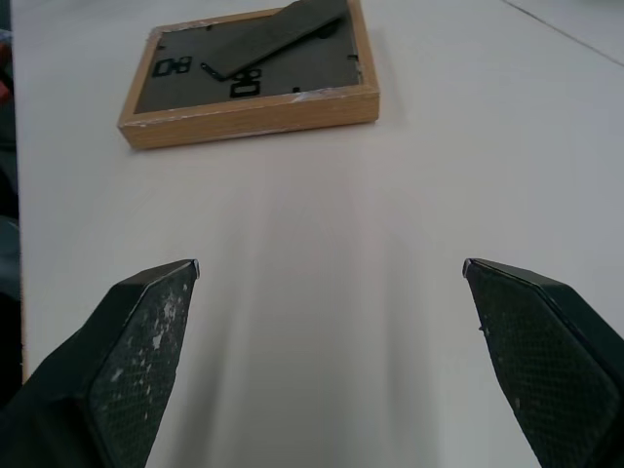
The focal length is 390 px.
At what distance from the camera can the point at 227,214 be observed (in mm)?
205

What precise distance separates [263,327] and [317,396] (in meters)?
0.038

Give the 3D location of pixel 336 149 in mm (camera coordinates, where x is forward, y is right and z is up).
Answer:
(224, 17, 49)

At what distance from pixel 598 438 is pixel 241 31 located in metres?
0.278

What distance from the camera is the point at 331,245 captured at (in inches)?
7.43

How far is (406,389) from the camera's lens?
0.492 feet

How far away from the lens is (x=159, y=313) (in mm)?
76

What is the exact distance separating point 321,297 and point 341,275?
0.014 metres

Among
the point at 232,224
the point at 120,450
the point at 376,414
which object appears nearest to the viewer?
the point at 120,450

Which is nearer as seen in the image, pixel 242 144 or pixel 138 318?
pixel 138 318

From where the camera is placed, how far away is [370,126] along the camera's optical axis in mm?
232

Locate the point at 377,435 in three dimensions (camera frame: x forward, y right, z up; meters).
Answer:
(0.142, 0.026, -0.075)

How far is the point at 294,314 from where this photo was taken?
0.172 metres

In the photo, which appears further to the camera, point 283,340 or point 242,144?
point 242,144

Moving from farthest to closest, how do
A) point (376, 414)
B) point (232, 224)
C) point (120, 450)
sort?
point (232, 224)
point (376, 414)
point (120, 450)

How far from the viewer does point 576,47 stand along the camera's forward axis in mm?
253

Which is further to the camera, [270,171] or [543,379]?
[270,171]

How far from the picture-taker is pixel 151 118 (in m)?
0.219

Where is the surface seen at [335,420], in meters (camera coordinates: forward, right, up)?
(0.147, 0.011, -0.072)

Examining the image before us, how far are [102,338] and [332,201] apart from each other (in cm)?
15.3

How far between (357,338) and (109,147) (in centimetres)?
19.5

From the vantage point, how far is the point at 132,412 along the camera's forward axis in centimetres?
6.4
